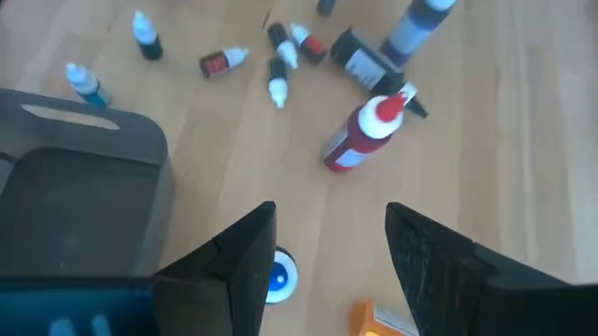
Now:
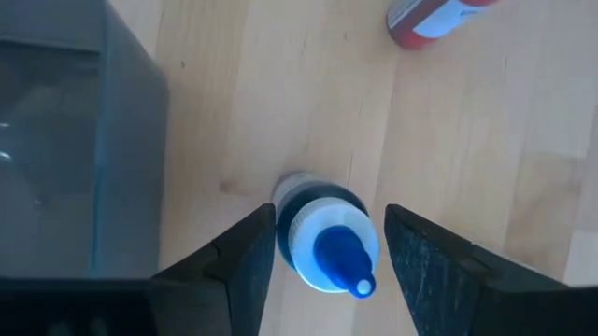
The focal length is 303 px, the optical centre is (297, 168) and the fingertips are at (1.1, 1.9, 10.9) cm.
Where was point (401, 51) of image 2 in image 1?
[331, 173]
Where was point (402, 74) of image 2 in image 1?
[332, 187]
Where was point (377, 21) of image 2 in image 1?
[314, 156]
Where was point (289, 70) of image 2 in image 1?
[257, 180]
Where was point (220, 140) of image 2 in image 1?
[207, 224]
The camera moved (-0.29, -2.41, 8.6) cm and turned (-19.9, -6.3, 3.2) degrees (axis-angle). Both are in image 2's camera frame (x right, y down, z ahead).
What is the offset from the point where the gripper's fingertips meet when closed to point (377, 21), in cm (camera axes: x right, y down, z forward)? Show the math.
In image 1: (314, 156)
Lens distortion: small
Corrected for the turn = (314, 156) rotated by (19.9, 6.3, -3.2) degrees = (347, 42)
Shift in x = 347 - 377 = -30 px
Pixels from centre = 347 - 297 = 50 px
Depth = (focal length · move right - pixels from centre · move ahead) / shift = (303 · (-0.29) - 50 · 8.6) / (-30) = (-87.87 - 430) / (-30) = -517.87 / (-30) = 17.3 cm
Right of the camera = (x - centre x) · depth / focal length = (377 - 297) · 17.3 / 303 = 4.6 cm
Down from the camera = (y - centre y) · depth / focal length = (21 - 168) · 17.3 / 303 = -8.4 cm
From the fingertips = (right, down, depth) - fingertips = (4.6, -8.4, 17.3) - (1.1, 1.9, 10.9) = (3.5, -10.3, 6.4) cm
Between the fingers? no
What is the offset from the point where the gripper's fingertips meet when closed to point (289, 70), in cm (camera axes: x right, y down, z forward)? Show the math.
In image 1: (257, 180)
Lens distortion: small
Corrected for the turn = (257, 180) rotated by (19.9, 6.3, -3.2) degrees = (287, 73)
Shift in y = 73 - 70 = 3 px, too small to triangulate
Estimated depth ≈ 17.5 cm
Right of the camera = (x - centre x) · depth / focal length = (289 - 297) · 17.5 / 303 = -0.5 cm
Down from the camera = (y - centre y) · depth / focal length = (70 - 168) · 17.5 / 303 = -5.7 cm
From the fingertips = (right, down, depth) - fingertips = (-0.5, -5.7, 17.5) - (1.1, 1.9, 10.9) = (-1.6, -7.6, 6.6) cm
Between the fingers? no
